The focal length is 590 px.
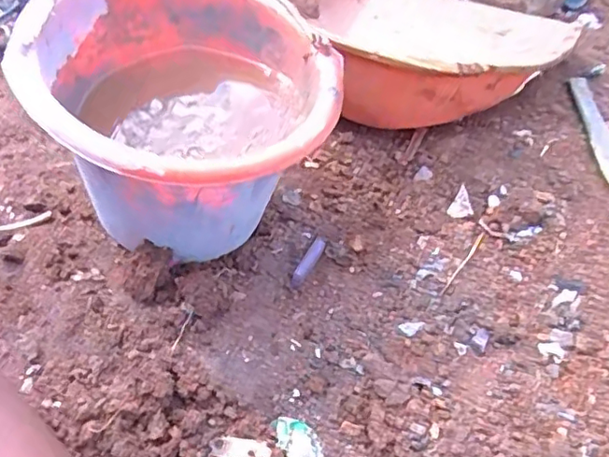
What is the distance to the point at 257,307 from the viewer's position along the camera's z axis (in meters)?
0.583

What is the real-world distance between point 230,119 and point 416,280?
0.848 ft

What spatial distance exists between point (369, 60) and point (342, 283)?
0.843ft

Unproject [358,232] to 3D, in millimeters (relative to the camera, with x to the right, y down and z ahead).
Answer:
(62, 8, 696)

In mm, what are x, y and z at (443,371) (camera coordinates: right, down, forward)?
(134, 140, 560)

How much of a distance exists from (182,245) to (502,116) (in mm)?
510

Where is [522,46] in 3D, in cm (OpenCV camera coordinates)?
(34.6, -28.3, 100.6)

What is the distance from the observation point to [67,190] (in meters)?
0.658

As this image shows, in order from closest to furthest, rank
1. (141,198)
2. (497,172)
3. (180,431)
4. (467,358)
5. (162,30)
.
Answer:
(180,431) → (141,198) → (467,358) → (162,30) → (497,172)

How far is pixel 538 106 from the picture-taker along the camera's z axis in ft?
2.849

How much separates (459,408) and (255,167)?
286 mm

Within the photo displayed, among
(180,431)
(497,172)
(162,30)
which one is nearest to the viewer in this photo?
(180,431)

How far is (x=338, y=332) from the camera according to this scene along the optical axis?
1.890 feet

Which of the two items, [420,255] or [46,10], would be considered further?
[420,255]

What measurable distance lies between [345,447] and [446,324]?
17.9cm

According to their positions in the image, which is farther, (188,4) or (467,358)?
(188,4)

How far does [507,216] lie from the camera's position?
2.322 ft

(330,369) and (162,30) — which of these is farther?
(162,30)

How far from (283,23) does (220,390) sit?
1.192 ft

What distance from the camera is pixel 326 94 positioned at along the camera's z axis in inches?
21.69

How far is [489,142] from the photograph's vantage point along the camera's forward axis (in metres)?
0.812

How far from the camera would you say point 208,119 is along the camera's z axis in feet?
1.952

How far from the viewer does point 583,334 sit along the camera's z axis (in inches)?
24.15
